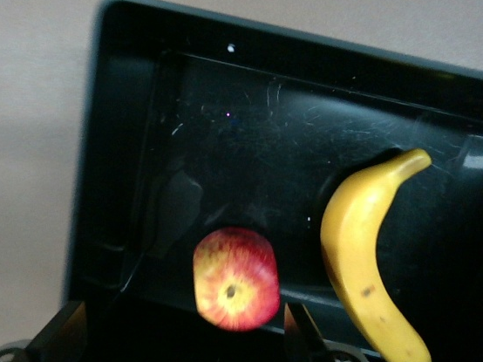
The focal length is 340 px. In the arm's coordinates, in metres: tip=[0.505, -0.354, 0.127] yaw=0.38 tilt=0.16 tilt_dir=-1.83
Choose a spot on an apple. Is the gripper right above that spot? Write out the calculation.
Apple: at (236, 278)
Spot straight below the gripper: (203, 253)
Offset right in the image ≈ 0.024 m
Offset up in the image ≈ -0.012 m
Image right, in the arm's axes = (cos(yaw), sin(yaw)) = (cos(0.38), sin(0.38)) = (0.929, 0.371)
Image up, in the arm's axes = (-sin(yaw), cos(yaw)) = (-0.371, 0.929)
Move = offset right · image right + offset up · image up = 0.024 · (0.929, 0.371) + (-0.012) · (-0.371, 0.929) = (0.027, -0.002) m
Goal = tip + move = (0.505, -0.354) + (0.027, -0.002) = (0.532, -0.356) m
Distance to move = √(0.027² + (-0.002)²) = 0.027 m
Lined up (within 0.02 m)? 0.027 ≥ 0.02, so no
